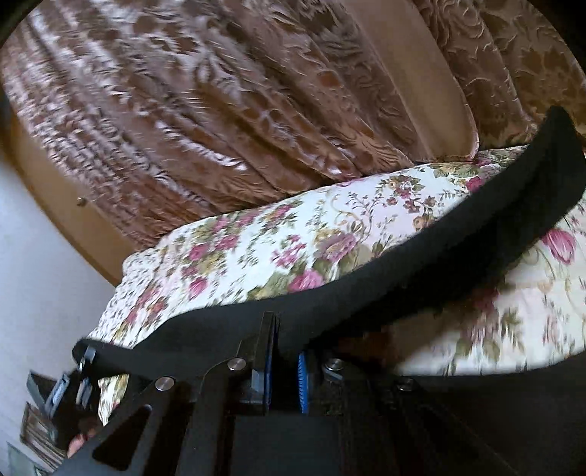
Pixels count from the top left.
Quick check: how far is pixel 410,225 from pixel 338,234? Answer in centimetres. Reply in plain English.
roughly 10.5 centimeters
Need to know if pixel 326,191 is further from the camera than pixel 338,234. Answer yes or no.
yes
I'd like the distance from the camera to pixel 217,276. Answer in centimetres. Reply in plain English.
The depth is 41.8 centimeters.
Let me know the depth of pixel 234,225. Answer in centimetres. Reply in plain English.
Pixel 234,225 sits about 54.4 centimeters away.
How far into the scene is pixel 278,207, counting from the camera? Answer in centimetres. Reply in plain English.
Depth: 49.1 centimeters.
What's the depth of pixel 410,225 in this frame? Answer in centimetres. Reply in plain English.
Pixel 410,225 sits about 27.8 centimeters away.
